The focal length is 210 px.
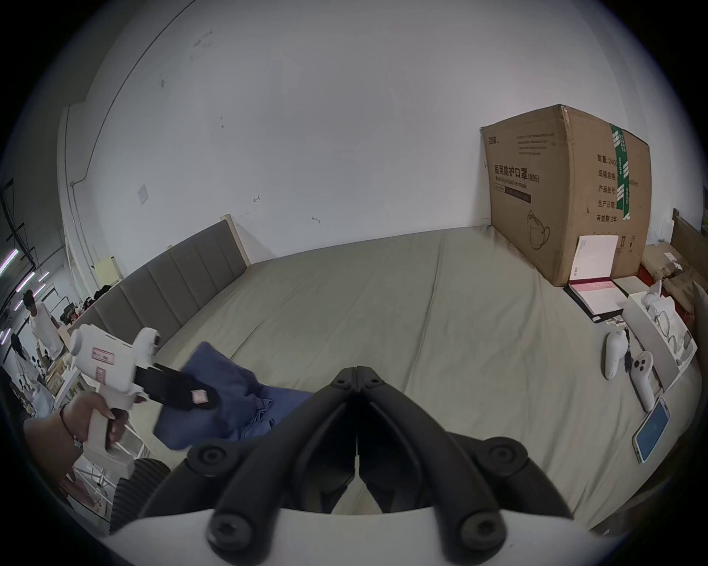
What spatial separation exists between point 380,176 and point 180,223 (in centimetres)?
159.7

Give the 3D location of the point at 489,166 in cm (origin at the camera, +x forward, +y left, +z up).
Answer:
(74.9, -63.7, 55.1)

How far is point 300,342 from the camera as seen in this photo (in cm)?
51.0

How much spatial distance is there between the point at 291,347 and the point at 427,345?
0.329 m

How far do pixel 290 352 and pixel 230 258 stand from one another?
3.150ft

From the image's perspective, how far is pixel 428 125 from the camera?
744 mm

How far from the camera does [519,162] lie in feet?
1.607

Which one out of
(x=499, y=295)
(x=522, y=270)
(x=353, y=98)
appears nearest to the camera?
(x=499, y=295)

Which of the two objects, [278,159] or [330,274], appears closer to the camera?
[330,274]

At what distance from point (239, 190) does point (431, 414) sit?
138.6cm

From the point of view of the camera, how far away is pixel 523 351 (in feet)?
1.014

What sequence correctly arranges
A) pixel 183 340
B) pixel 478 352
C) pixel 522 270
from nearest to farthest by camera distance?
pixel 478 352 < pixel 522 270 < pixel 183 340

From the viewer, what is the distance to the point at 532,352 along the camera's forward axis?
0.298m

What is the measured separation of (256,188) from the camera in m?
1.057

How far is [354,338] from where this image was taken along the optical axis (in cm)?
48.1

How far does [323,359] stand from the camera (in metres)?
0.445

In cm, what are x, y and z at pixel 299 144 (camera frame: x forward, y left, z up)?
(89.5, 27.9, 71.0)

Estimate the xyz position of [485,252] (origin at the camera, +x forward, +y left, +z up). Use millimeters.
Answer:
(672, -489, 115)

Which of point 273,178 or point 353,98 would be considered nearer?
point 353,98

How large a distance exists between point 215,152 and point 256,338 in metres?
1.206

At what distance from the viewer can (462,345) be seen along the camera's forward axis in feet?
1.242

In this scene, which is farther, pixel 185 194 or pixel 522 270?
pixel 185 194

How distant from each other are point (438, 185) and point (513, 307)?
2.329ft
